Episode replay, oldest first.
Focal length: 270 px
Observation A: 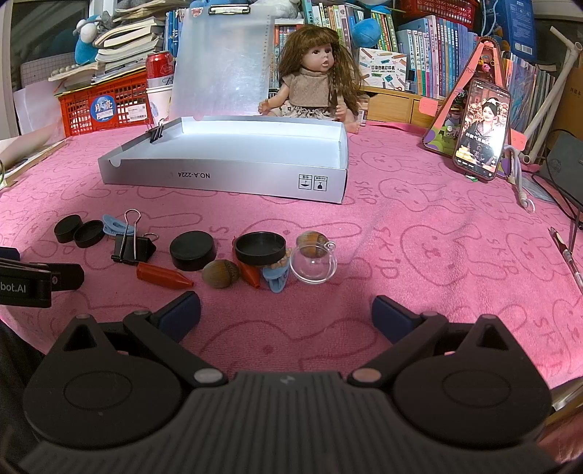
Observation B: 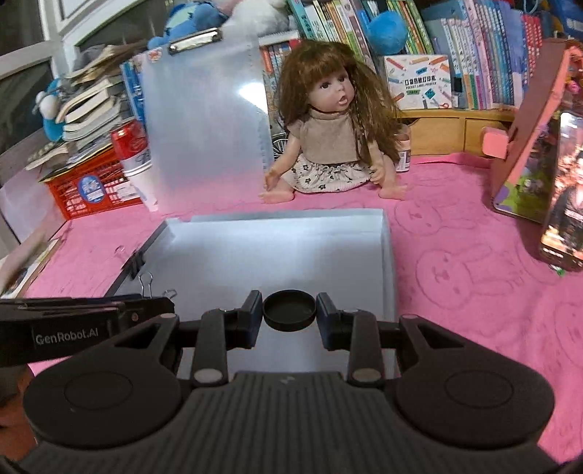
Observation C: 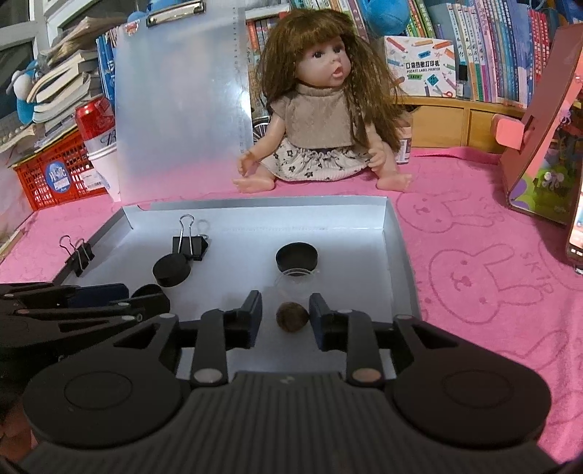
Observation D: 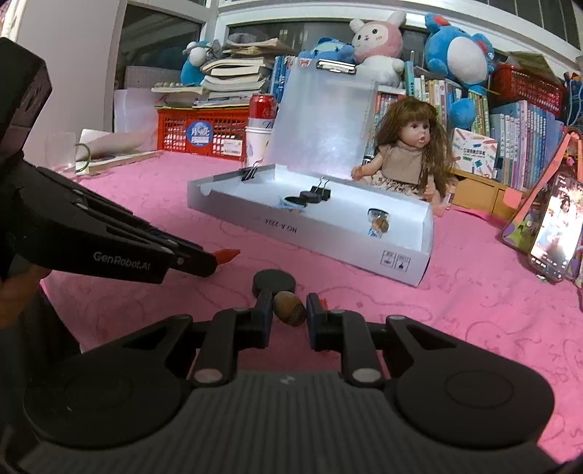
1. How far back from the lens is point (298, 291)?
about 213mm
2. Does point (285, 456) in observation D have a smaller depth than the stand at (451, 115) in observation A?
yes
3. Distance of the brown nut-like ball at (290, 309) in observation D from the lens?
about 136mm
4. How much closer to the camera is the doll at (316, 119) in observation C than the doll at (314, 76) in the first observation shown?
174mm
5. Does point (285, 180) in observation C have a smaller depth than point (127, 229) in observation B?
yes
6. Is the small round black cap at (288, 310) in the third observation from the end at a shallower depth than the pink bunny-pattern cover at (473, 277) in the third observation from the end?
yes
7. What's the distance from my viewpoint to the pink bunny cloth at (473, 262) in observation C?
about 191mm
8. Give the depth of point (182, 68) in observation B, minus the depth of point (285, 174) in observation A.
139mm
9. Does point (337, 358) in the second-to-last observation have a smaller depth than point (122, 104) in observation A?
yes
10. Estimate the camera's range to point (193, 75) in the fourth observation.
about 708mm
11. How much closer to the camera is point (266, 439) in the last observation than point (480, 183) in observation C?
253mm
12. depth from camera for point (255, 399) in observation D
about 48mm
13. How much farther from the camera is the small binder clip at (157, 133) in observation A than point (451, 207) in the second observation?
70mm
